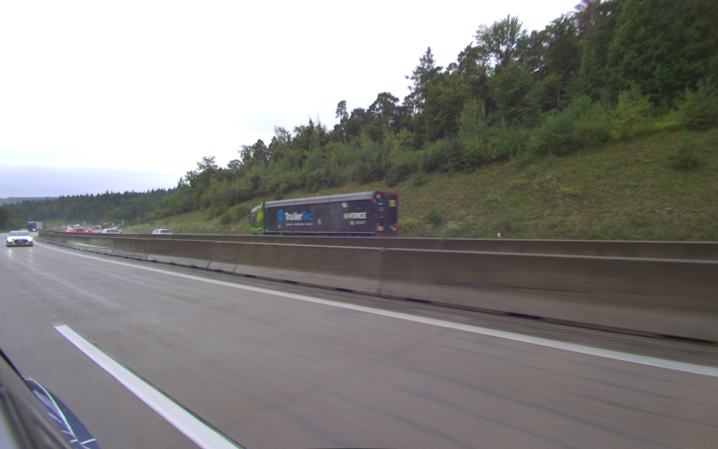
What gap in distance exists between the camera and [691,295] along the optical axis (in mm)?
4816

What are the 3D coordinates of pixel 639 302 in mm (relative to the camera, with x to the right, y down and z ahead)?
(3945, 1064, 5150)

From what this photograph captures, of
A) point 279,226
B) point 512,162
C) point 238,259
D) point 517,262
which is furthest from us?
point 512,162

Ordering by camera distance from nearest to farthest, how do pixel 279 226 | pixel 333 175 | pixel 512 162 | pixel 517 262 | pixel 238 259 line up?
1. pixel 517 262
2. pixel 238 259
3. pixel 279 226
4. pixel 512 162
5. pixel 333 175

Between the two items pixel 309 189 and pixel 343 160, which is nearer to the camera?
pixel 309 189

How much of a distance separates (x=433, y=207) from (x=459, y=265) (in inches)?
1190

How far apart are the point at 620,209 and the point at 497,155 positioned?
47.4 ft

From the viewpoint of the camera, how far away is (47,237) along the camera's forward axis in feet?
148

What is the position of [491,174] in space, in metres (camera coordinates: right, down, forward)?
(13.70, -4.65, 36.98)

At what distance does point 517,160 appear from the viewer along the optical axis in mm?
35900

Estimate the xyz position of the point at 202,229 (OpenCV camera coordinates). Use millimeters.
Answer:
(-27687, 1061, 68528)

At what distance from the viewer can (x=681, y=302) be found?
16.0 ft

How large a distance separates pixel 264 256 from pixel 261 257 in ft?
0.49

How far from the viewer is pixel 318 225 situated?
29920 millimetres

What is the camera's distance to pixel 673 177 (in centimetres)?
2601

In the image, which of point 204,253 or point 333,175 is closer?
point 204,253

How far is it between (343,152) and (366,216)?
5015cm

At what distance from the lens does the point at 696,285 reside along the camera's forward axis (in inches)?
189

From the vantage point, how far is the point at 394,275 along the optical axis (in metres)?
7.84

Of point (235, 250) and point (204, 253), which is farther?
point (204, 253)

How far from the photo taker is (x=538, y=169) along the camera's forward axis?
109 feet

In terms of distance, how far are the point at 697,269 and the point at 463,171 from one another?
36.8 meters

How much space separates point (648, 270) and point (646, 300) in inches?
15.7
